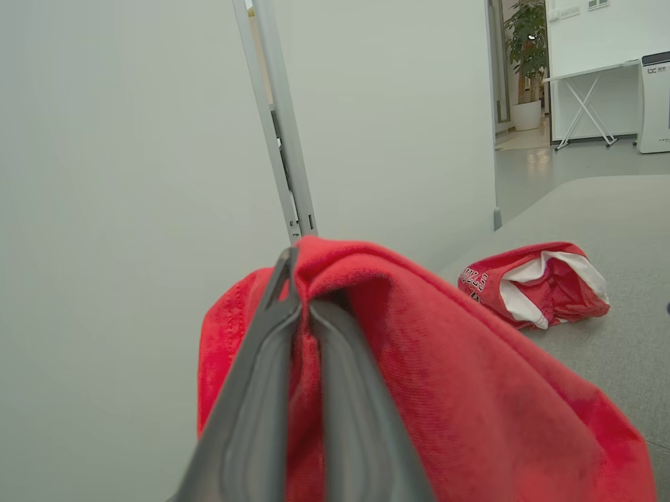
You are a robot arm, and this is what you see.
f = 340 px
> Can you tell if the spot at pixel (228, 215) is more than 0.4 metres away from the camera?
[A] No
[B] Yes
B
> Report the depth value at the spot at pixel (95, 341).
[A] 0.754 metres
[B] 0.507 metres
B
> Does the spot at pixel (636, 324) lie beyond 0.8 metres of the camera?
[A] Yes
[B] No
B
